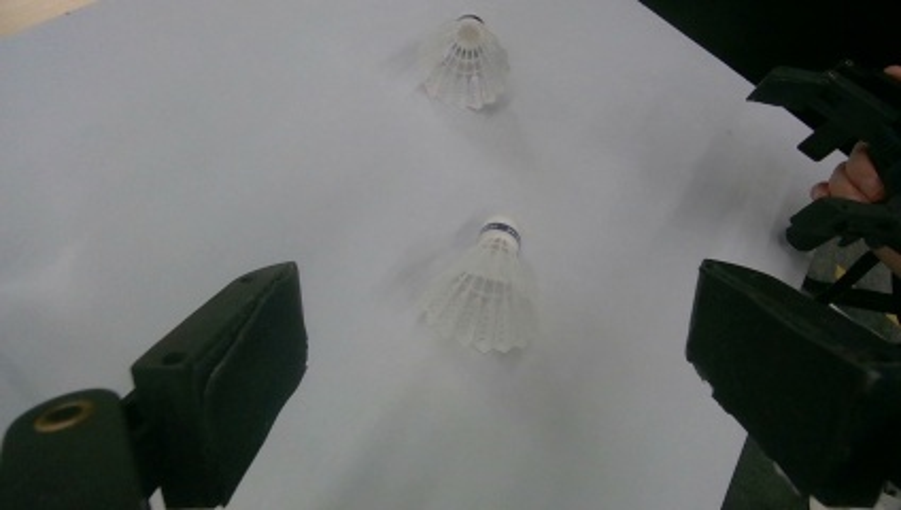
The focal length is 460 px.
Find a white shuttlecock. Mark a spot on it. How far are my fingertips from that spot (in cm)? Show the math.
Where the fingertips would meet: pixel (490, 285), depth ≈ 11.4 cm
White shuttlecock: pixel (464, 56), depth ≈ 35.4 cm
Ahead = object depth - fingertip depth = 35.4 - 11.4 = 24.0 cm
Right of the fingertips ≈ 0.1 cm
Down from the fingertips ≈ -16.0 cm
Distance = √(ahead² + right² + down²) = √(24.0² + 0.1² + (-16.0)²) = 28.8 cm
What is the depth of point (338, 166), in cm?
29.2
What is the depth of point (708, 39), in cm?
48.5
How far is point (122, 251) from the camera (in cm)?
23.8
